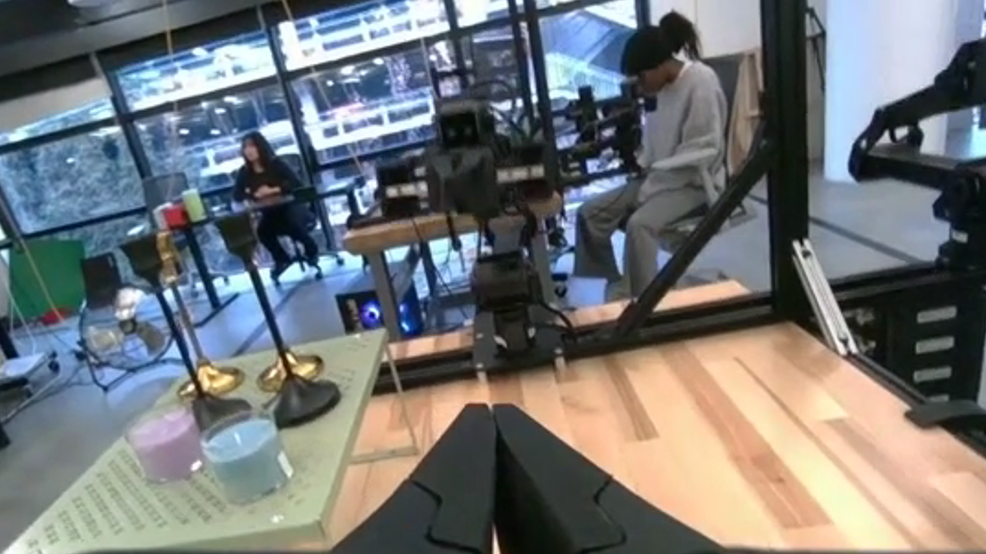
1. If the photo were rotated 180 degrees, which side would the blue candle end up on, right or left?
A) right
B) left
A)
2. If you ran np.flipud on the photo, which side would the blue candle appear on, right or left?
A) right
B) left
B)
